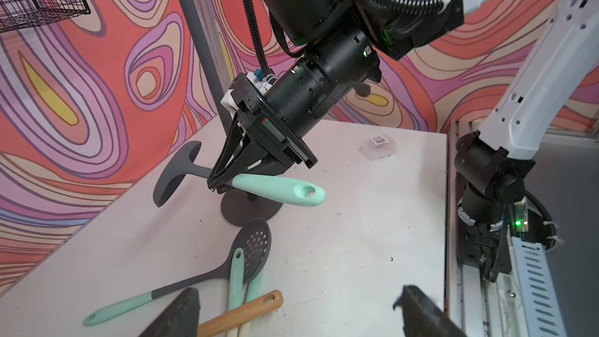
Q: the teal handle at (286,190) less than 25 centimeters from the end effector fingertips
(yes/no)
A: Yes
